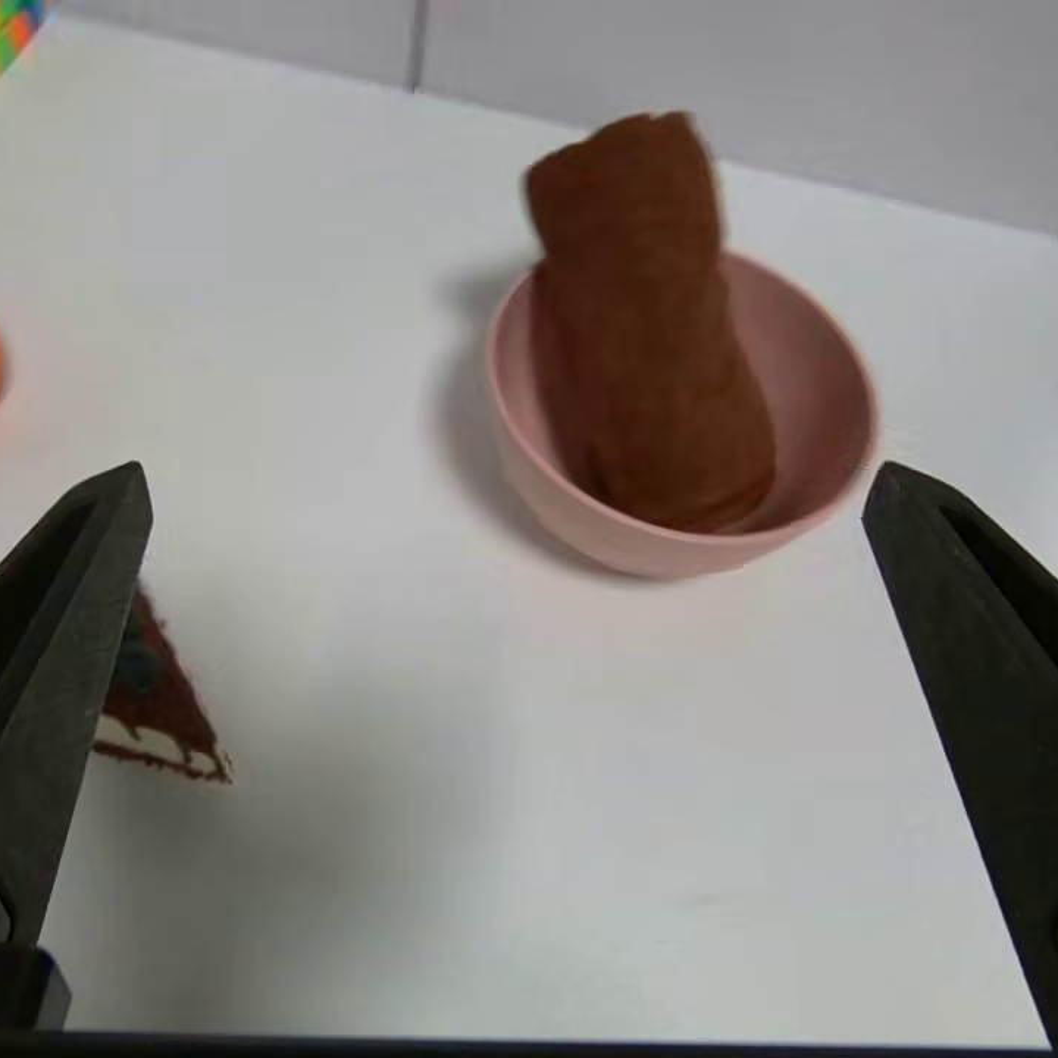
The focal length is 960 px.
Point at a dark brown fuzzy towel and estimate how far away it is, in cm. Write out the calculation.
Pixel: (659, 416)
Edge pixels: (558, 349), (726, 311)
Size in the image = sqrt((726 - 558)^2 + (349 - 311)^2) = 172 px
Real size ≈ 6.2 cm
Distance from the camera = focal length * real size / size in the image = 960 * 6.2 / 172 = 34.6 cm
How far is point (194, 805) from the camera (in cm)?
32.9
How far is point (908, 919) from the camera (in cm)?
33.0
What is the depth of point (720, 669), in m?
0.375
